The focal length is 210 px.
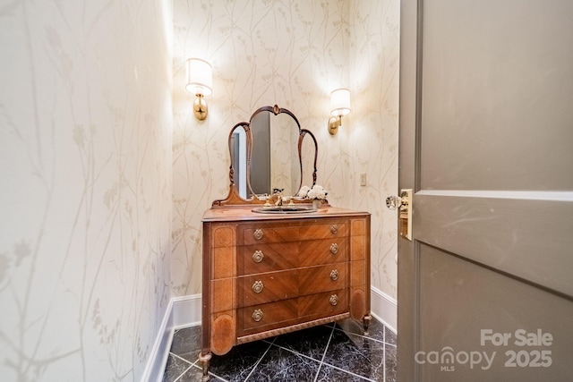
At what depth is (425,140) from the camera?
591 millimetres

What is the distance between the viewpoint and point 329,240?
1346 mm

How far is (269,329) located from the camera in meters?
1.21

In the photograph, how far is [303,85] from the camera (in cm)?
189

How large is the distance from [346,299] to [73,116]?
154 centimetres

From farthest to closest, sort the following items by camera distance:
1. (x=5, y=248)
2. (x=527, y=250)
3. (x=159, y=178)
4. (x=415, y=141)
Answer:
(x=159, y=178)
(x=415, y=141)
(x=527, y=250)
(x=5, y=248)

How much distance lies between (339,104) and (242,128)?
0.86 metres

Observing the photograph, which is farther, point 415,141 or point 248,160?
point 248,160

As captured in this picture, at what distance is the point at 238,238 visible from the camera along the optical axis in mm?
1148

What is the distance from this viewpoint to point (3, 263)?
303 millimetres

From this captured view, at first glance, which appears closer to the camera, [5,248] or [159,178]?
[5,248]

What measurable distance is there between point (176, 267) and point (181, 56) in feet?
5.11

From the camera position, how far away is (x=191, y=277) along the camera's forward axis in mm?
1612

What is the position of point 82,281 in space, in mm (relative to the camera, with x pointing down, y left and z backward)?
(203, 457, -479)

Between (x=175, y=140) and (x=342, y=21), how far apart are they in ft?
6.07

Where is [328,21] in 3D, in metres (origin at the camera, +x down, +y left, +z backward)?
(-1.55, -0.38, -1.94)

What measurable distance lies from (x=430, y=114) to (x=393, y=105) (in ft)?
3.63

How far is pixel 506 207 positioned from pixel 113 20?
108 centimetres

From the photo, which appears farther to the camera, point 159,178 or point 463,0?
point 159,178

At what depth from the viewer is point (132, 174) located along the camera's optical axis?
0.77 meters

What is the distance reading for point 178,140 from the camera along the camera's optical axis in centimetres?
158

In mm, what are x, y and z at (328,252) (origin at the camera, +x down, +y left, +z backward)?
(389, -262, -1343)

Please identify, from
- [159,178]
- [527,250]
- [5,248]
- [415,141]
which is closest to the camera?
[5,248]
